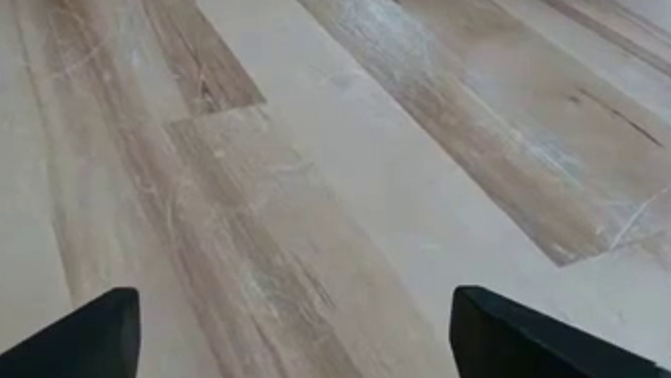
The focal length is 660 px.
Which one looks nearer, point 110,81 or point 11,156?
point 11,156

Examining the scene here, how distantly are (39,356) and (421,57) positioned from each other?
0.236 meters

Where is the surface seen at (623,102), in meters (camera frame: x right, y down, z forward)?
(0.111, -0.034, 0.273)

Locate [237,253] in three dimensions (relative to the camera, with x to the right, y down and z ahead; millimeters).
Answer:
(-30, 19, 193)

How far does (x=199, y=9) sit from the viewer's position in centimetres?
30.4

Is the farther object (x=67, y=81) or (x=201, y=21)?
(x=201, y=21)

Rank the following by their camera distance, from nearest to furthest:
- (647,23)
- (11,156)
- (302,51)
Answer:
(11,156) → (302,51) → (647,23)

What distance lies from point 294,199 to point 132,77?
0.311 ft

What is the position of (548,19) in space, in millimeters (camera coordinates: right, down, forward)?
(97, -79, 322)

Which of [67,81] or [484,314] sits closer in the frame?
[484,314]

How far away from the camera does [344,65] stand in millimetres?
277

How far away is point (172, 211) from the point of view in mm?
203

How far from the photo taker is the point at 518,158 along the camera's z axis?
24.0cm

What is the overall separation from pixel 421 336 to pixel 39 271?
0.357 ft

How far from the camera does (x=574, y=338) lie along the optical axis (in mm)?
89

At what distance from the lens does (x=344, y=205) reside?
214mm

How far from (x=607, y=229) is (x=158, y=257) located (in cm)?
13.9

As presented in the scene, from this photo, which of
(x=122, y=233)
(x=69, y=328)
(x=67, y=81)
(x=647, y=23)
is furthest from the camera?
(x=647, y=23)

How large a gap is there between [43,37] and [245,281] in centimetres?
16.5

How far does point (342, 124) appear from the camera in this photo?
246 millimetres

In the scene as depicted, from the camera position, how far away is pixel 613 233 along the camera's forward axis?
0.216 metres

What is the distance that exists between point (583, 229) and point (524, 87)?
80mm

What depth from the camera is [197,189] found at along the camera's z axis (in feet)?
0.695
